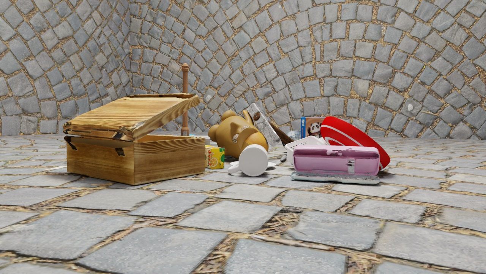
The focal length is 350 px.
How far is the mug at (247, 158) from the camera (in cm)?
90.6
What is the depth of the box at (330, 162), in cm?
82.1
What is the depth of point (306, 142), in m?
0.990
